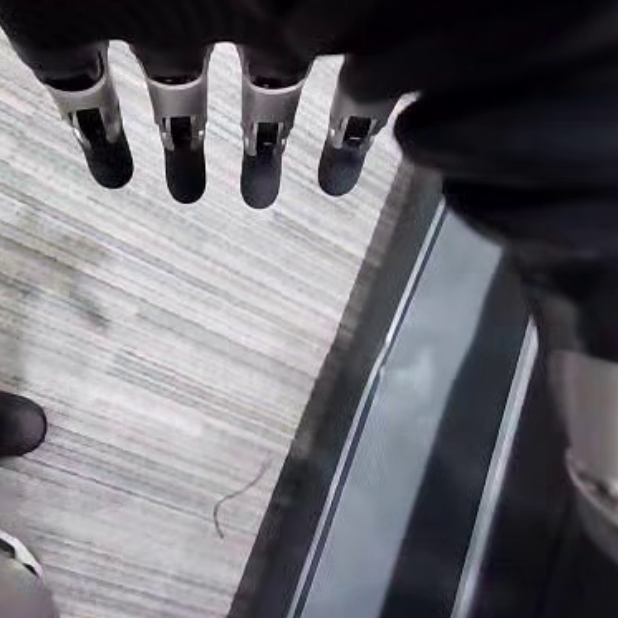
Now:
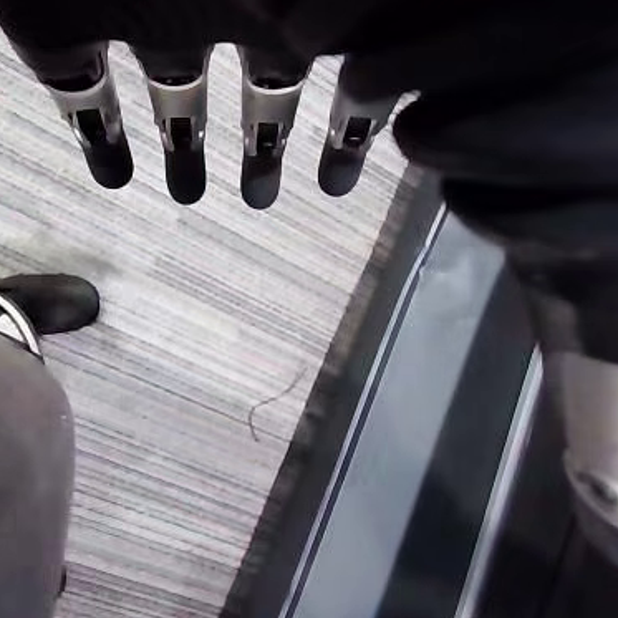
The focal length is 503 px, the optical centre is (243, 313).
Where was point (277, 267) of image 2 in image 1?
[241, 356]
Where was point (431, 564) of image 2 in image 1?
out of view
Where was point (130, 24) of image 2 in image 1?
on the gripper
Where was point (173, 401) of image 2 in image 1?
[134, 503]
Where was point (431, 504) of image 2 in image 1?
[399, 609]
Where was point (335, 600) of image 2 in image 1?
out of view
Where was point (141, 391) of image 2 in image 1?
[101, 495]
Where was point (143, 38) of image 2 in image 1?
on the gripper
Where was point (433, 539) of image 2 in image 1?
out of view
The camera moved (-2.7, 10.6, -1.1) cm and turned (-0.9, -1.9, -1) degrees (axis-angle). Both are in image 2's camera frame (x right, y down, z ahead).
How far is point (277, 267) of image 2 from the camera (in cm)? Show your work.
In image 1: (241, 356)
Lens distortion: small
Without the rotation = (241, 356) rotated by (0.9, 1.9, 1) degrees = (257, 348)
Shift in y = 348 - 267 = 81 px
Pixels from centre = 348 - 313 = 35 px
Depth = (focal length × move down - pixels from centre × move ahead) / shift = (503 × 10.6 - 35 × (-1.1)) / 81 = (5331.8 - (-38.5)) / 81 = 5370.3 / 81 = 66.3 cm
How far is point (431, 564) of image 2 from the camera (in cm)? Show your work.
In image 1: out of view, so can't triangulate
Depth by eye ≈ 56.1 cm
